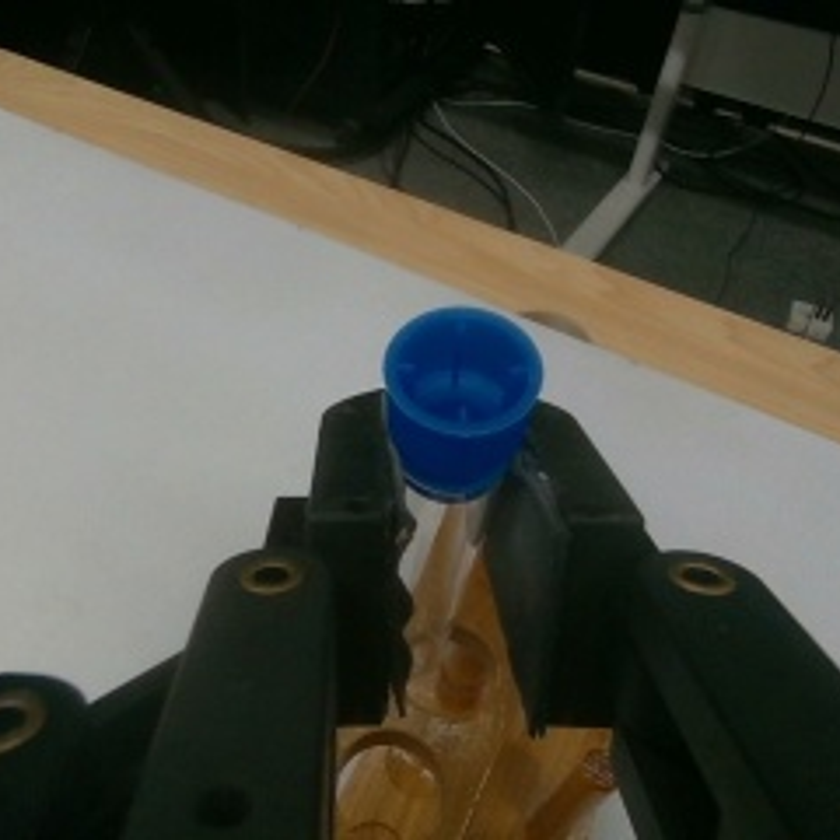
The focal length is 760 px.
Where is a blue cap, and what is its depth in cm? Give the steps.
Position in the image: (463, 362)
Opposite edges: (463, 309), (463, 498)
Size in the image = 498 - 309 = 189 px
Actual size ≈ 2.1 cm
Distance = focal length * actual size / size in the image = 760 * 2.1 / 189 = 8.4 cm
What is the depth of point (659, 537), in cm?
30.3
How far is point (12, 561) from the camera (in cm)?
28.4
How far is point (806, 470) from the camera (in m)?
0.330
